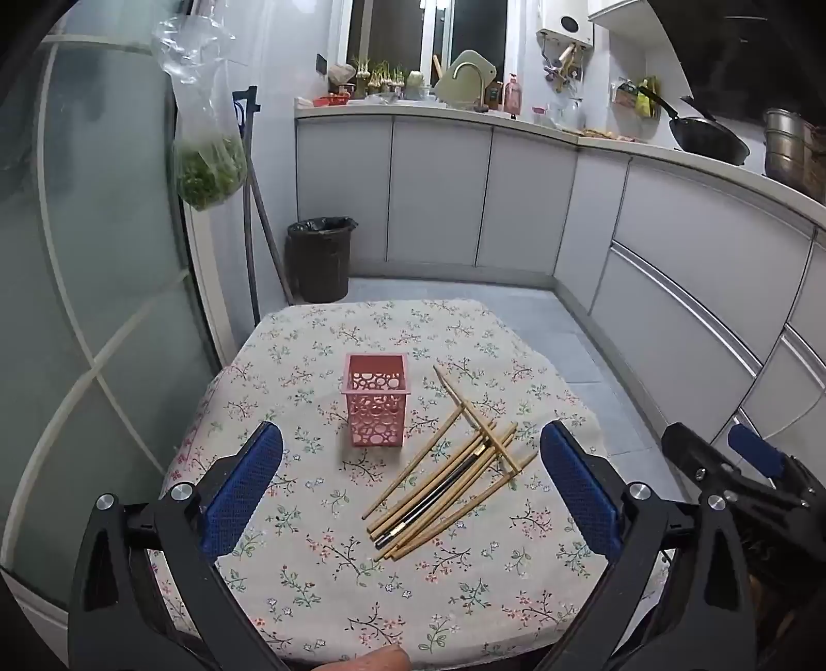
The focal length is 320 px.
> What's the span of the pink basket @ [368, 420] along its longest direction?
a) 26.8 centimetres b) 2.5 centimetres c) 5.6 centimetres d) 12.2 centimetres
d) 12.2 centimetres
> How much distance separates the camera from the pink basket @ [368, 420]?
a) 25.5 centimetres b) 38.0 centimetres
b) 38.0 centimetres
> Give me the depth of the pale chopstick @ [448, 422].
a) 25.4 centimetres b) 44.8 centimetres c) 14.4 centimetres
b) 44.8 centimetres
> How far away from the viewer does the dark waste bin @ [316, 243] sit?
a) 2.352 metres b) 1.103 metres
b) 1.103 metres
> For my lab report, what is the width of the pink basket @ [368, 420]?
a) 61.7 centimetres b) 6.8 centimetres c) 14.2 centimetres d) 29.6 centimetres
b) 6.8 centimetres
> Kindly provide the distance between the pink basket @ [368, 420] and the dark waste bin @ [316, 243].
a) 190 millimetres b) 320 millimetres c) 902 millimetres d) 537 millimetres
c) 902 millimetres
